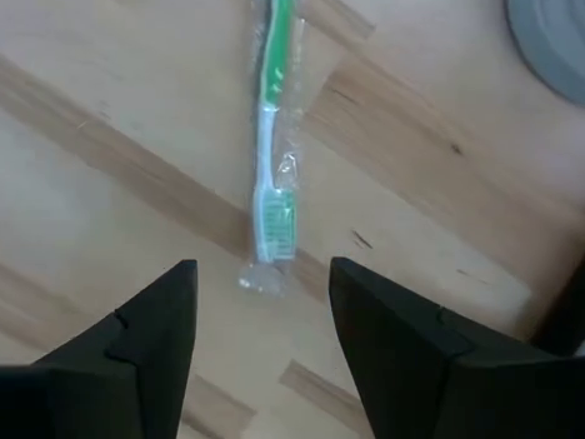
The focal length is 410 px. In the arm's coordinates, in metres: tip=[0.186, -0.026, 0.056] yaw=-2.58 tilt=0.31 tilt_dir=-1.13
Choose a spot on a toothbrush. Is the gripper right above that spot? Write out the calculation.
Toothbrush: at (273, 200)
Going straight down, the gripper lands at: (251, 248)
Gap right in the picture ≈ 0.008 m
Gap up in the picture ≈ 0.020 m
Picture right, in the arm's axes = (cos(yaw), sin(yaw)) = (cos(-2.58), sin(-2.58)) = (-0.846, -0.533)
Picture up, in the arm's axes = (-sin(yaw), cos(yaw)) = (0.533, -0.846)
Move = gap right × picture right + gap up × picture up = 0.008 × (-0.846, -0.533) + 0.020 × (0.533, -0.846) = (0.004, -0.021) m
Target = tip + move = (0.186, -0.026) + (0.004, -0.021) = (0.190, -0.047) m
Distance to move = √(0.004² + (-0.021)²) = 0.021 m
Lined up (within 0.02 m)? 0.021 ≥ 0.02, so no
